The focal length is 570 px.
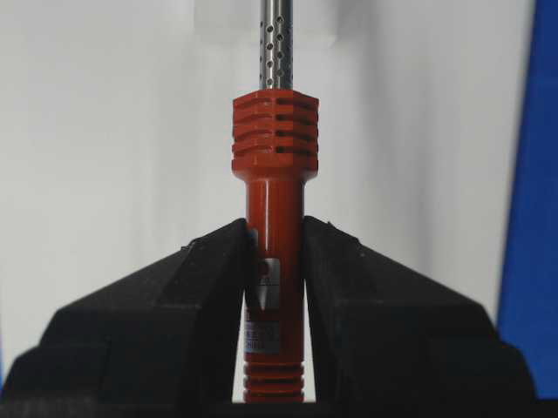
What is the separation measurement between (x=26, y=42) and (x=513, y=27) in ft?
0.675

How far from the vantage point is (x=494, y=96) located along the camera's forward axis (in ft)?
0.826

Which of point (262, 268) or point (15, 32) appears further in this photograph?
point (15, 32)

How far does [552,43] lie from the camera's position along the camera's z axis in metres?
0.249

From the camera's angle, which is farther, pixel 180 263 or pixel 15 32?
pixel 15 32

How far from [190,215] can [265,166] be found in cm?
11.0

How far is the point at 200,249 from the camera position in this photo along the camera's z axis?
0.118 metres

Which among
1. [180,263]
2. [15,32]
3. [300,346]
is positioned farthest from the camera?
[15,32]

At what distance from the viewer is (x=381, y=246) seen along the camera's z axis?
0.261 m

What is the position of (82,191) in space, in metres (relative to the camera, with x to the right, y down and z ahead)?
(-0.083, -0.011, 0.243)

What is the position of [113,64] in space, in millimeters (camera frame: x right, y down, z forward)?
(-67, -63, 234)

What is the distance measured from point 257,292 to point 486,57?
16.7 centimetres

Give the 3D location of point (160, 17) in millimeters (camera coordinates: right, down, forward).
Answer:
(-47, -82, 232)

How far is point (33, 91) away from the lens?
0.233m

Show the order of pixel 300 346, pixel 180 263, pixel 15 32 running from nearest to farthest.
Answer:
pixel 180 263, pixel 300 346, pixel 15 32

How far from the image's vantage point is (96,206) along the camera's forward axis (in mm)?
244

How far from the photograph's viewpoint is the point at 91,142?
0.239 metres

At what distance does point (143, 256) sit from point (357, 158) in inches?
4.11

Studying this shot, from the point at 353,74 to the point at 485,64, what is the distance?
59mm

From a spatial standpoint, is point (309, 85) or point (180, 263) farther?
point (309, 85)

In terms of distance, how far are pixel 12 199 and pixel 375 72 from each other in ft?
0.540

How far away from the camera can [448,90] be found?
0.819 ft

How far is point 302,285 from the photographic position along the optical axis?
151mm
